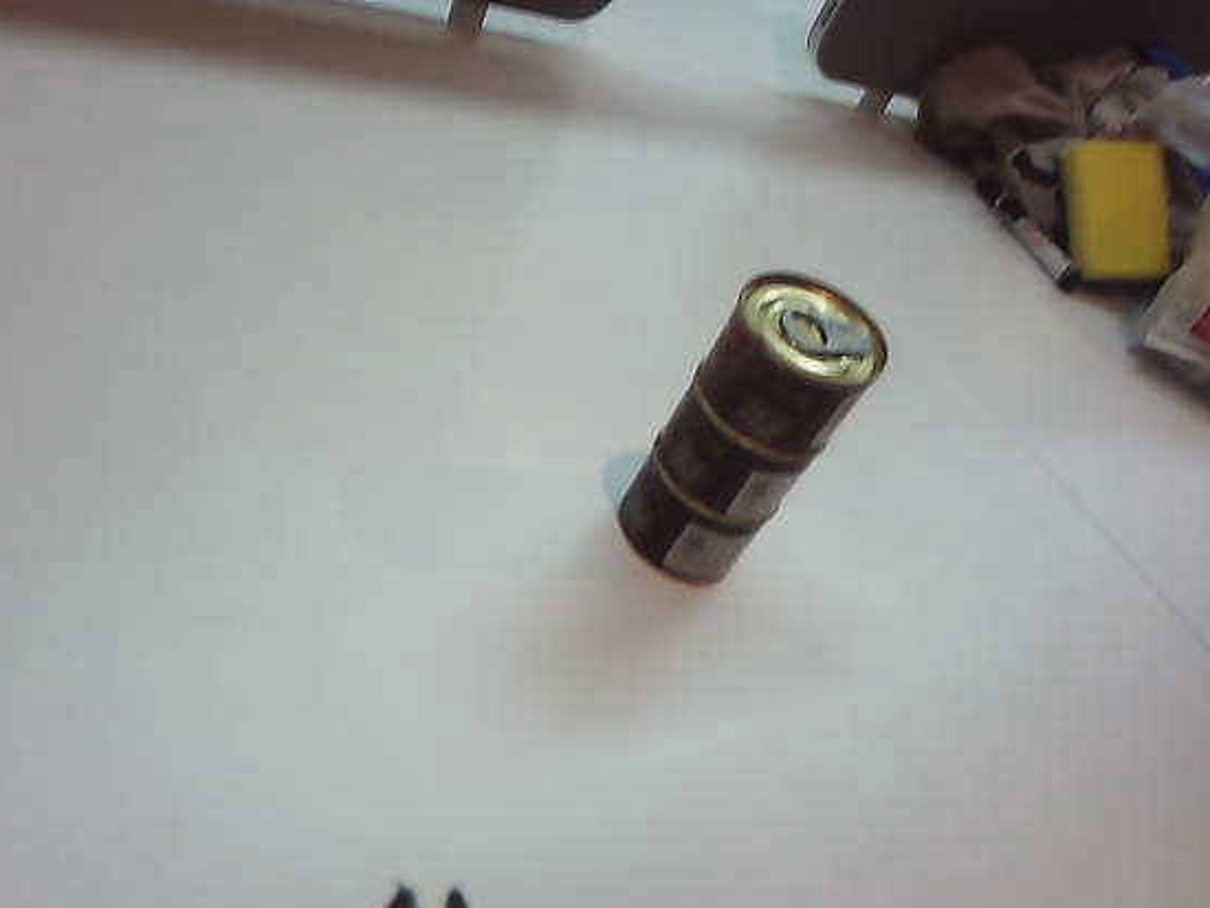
Suppose the gold lid and the yellow sponge switched positions. On which side of the yellow sponge would the gold lid then be, right or left? -> right
Shove the yellow sponge toward the gold lid: does it go right or left in this picture? -> left
Turn the image upside down: which of the gold lid or the yellow sponge would now appear higher? -> the gold lid
If you cropped rows off the top of the photo one at a time, which of the gold lid or the yellow sponge would disappear first? -> the yellow sponge
Suppose a radar at the camera lens pinged once. Would the echo off the yellow sponge arrive after the echo off the gold lid? -> yes
